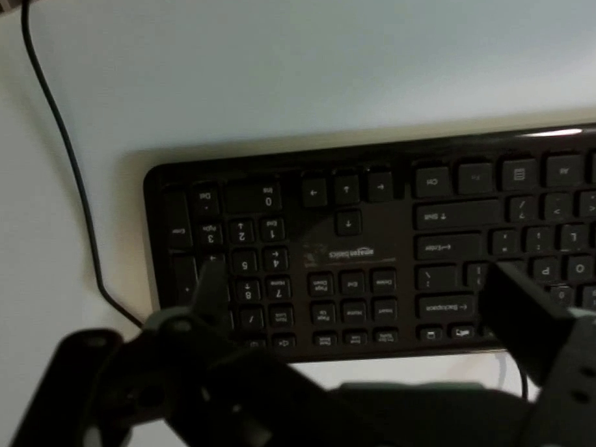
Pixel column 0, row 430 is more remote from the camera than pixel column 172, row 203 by 7.7 cm.
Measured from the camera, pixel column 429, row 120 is 28.7 cm away.
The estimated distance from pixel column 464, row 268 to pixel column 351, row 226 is 7.3 cm.
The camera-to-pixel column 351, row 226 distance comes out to 28.7 cm.
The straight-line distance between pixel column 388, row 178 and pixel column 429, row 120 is 4.3 cm.
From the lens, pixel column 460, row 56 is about 27.6 cm away.
